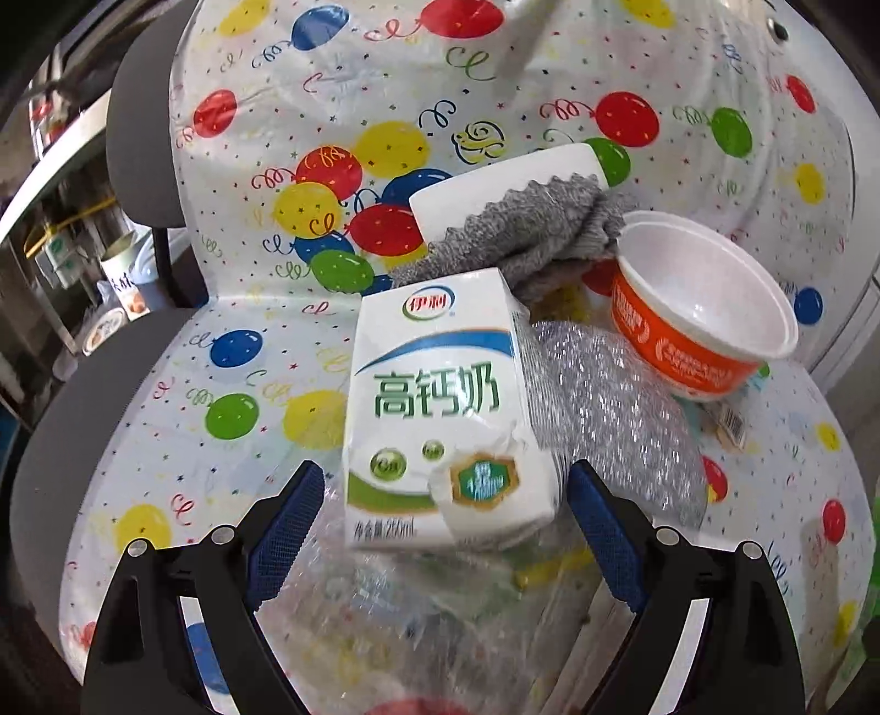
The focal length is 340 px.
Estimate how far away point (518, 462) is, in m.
0.10
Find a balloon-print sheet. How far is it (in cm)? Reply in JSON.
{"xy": [313, 115], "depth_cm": 15.8}
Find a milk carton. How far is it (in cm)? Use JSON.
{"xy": [444, 462], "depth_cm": 10.2}
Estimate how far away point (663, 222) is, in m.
0.20
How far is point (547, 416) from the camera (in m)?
0.11
